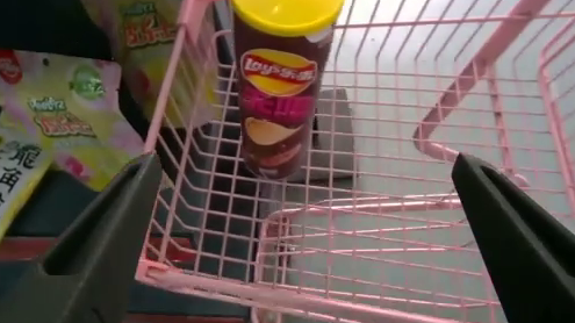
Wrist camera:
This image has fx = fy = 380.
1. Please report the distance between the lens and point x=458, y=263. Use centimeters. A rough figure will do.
91 centimeters
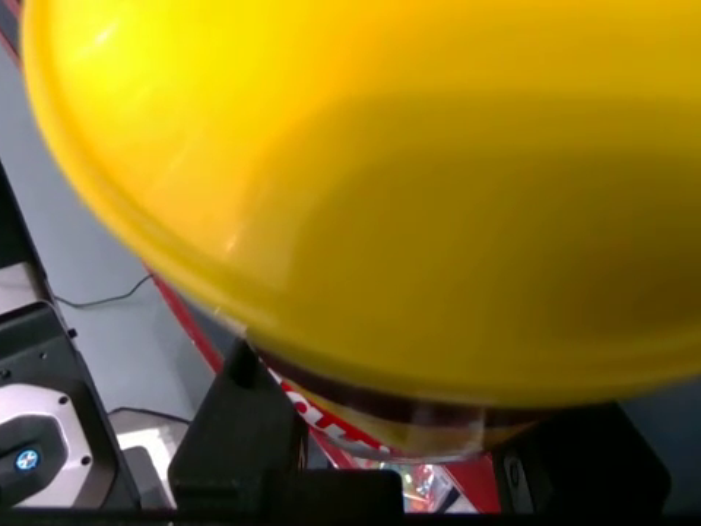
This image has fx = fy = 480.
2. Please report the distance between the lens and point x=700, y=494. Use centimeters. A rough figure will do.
27 centimeters
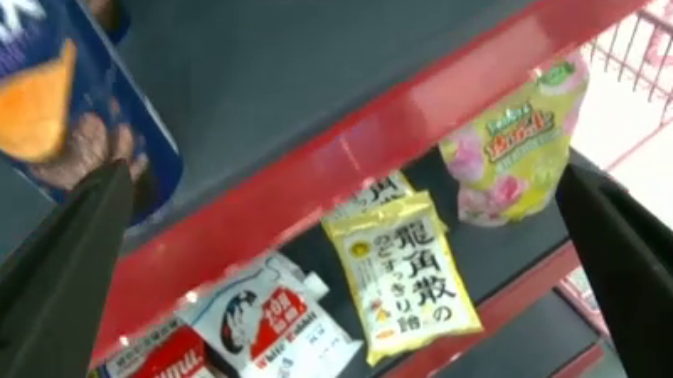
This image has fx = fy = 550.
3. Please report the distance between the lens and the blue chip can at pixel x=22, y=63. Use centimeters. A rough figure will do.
19 centimeters
